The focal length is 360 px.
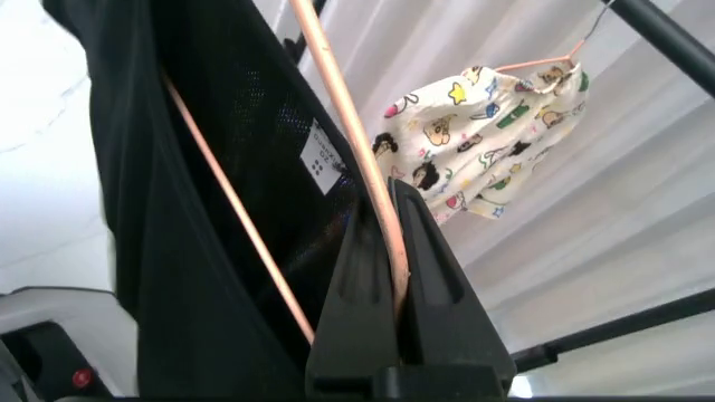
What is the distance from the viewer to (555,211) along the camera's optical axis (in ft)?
3.592

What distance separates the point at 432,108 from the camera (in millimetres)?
412

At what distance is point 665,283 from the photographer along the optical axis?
94.1 centimetres

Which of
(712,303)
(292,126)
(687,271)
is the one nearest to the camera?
(292,126)

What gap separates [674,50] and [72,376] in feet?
3.422

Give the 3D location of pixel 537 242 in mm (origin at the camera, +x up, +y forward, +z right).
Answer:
(-136, 1177, 604)

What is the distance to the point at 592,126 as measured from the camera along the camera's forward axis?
943mm

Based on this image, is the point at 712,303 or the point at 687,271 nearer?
the point at 712,303

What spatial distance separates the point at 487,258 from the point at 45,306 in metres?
1.288

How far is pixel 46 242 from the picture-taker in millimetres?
951

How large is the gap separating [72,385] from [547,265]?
1.278 m

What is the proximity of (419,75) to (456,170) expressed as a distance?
0.878 metres

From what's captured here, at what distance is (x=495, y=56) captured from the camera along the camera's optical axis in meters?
1.062

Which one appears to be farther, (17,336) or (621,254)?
(621,254)

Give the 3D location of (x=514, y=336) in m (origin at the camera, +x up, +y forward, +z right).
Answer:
(-0.524, 1.385, 0.620)

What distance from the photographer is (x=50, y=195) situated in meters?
1.016

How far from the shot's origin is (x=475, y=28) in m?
1.075

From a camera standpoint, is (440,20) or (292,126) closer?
(292,126)

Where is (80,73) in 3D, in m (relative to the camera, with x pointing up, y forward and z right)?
(0.453, 1.252, -0.962)

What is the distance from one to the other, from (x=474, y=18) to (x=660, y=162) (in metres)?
0.627

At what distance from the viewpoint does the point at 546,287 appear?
120.8 cm

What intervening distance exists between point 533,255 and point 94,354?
4.028 feet

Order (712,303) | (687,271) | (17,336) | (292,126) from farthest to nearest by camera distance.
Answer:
(687,271), (17,336), (712,303), (292,126)
